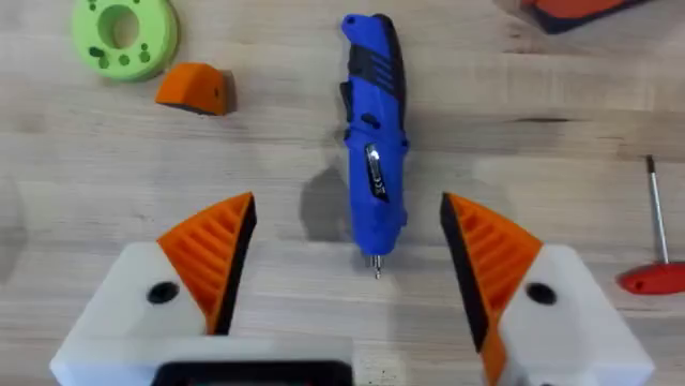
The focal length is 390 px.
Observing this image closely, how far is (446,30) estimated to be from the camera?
1.147ft

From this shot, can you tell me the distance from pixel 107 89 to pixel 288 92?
170 millimetres

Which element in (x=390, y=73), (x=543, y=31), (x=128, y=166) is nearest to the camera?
(x=390, y=73)

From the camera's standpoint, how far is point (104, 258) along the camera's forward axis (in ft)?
1.253

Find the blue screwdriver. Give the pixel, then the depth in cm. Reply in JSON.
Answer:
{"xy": [374, 135], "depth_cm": 32.0}

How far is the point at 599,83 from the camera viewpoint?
1.145ft

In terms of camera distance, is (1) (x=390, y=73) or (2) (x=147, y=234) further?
(2) (x=147, y=234)

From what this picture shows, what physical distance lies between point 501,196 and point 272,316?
0.808ft

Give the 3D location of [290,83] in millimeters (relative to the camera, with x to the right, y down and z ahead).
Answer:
(-52, -96, 359)

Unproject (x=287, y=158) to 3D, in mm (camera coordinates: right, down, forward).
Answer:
(-56, -27, 366)

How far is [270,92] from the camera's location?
0.361 m

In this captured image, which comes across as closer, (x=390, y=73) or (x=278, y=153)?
(x=390, y=73)

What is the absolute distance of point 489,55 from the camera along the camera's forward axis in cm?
35.0

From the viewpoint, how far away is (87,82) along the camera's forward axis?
1.200ft

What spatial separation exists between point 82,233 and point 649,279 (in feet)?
1.742

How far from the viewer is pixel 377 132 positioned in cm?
32.1

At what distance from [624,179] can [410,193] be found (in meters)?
0.195

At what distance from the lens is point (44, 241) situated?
1.255 feet
